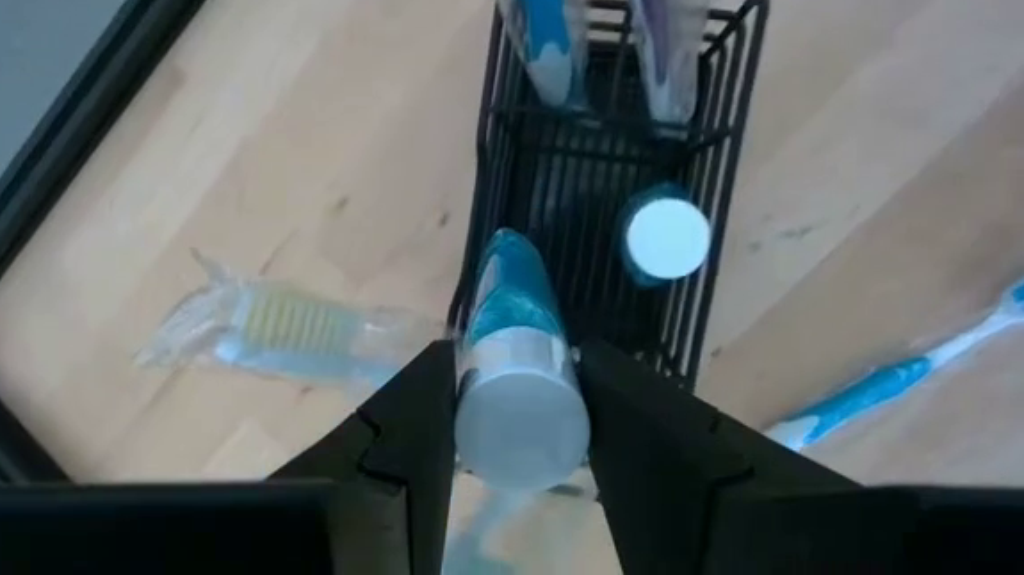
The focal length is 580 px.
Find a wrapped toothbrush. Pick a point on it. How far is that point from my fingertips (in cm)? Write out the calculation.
Where the fingertips would meet: at (515, 361), depth ~ 11.0 cm
Wrapped toothbrush: at (273, 326), depth ~ 29.7 cm
Forward = object depth - fingertip depth = 29.7 - 11.0 = 18.7 cm
Right of the fingertips ~ -10.8 cm
Down from the fingertips ~ 1.5 cm
Straight-line distance = sqrt(forward**2 + right**2 + down**2) = sqrt(18.7**2 + (-10.8)**2 + 1.5**2) = 21.6 cm
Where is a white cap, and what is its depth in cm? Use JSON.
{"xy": [668, 239], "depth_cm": 15.7}
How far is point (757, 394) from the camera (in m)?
0.254
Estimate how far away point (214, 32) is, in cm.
28.9
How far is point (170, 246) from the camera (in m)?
0.305
